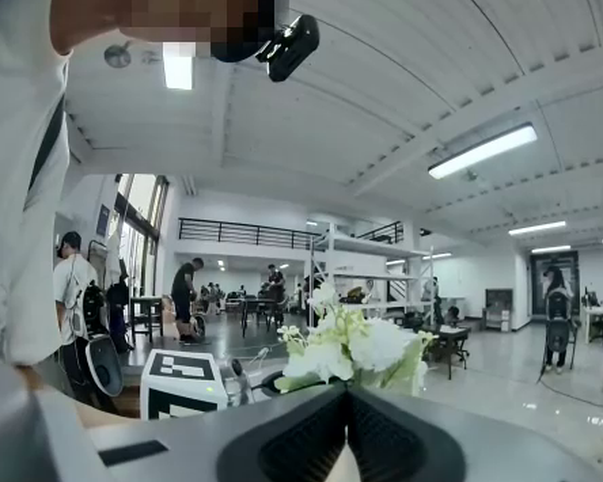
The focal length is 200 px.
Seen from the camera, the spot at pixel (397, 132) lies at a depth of 205 cm.
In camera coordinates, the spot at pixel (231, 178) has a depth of 286 cm.
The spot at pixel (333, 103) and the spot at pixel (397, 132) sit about 77 cm from each other.
